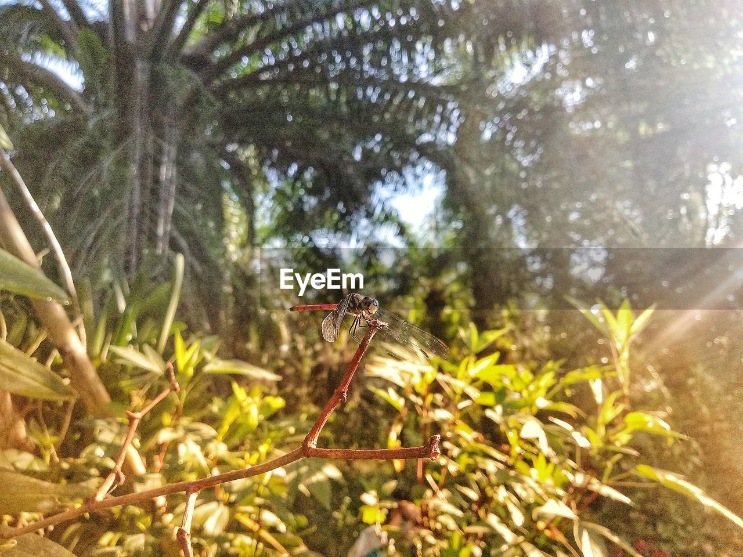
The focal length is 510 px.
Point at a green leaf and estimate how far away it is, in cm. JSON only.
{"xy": [239, 369], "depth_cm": 33.4}
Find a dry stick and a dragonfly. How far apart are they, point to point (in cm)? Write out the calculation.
Dry stick: pixel (130, 436), depth ≈ 22.6 cm
Dragonfly: pixel (374, 315), depth ≈ 24.8 cm
Offset across the image ≈ 12.1 cm
Depth offset = 24.8 − 22.6 = 2.2 cm
Total distance = √(offset across the image² + depth offset²) = √(12.1² + 2.2²) = 12.3 cm
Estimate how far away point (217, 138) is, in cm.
40.8
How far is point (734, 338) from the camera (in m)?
0.407
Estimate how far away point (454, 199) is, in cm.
43.0
